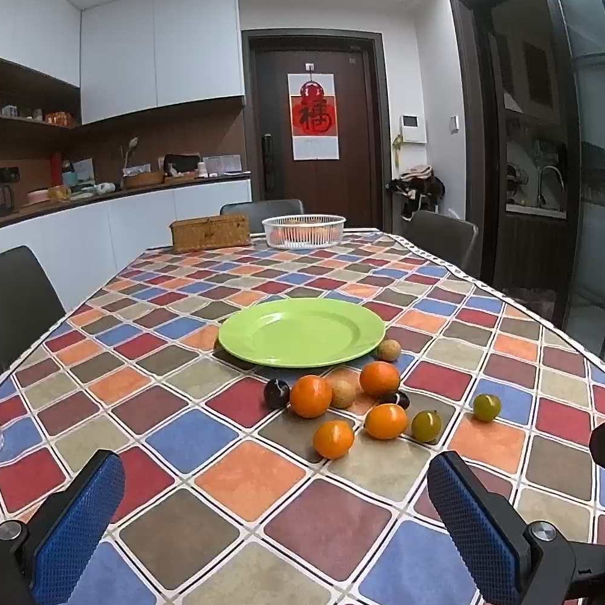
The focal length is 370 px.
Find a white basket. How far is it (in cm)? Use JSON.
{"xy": [304, 230], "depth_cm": 102.5}
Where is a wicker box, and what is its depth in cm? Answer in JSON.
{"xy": [210, 232], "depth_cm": 113.1}
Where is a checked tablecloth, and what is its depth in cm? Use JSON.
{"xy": [219, 588], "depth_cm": 19.1}
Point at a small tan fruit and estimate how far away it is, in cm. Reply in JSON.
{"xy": [389, 350], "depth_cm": 42.2}
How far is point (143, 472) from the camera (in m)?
0.289
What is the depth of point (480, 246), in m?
1.932
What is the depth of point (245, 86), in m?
1.768
